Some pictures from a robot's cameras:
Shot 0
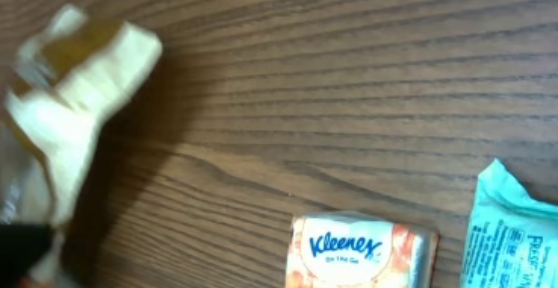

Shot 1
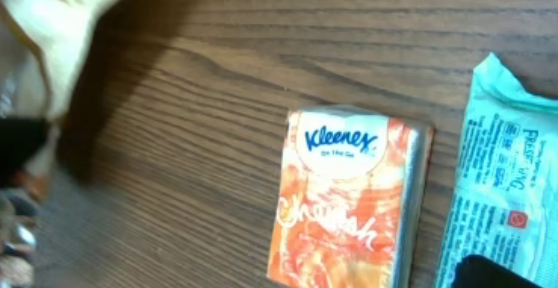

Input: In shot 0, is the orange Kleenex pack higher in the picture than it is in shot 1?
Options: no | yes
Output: no
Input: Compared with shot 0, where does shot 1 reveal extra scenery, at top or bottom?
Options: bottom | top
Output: bottom
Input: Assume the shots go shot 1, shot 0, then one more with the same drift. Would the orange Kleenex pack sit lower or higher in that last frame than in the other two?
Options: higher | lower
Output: lower
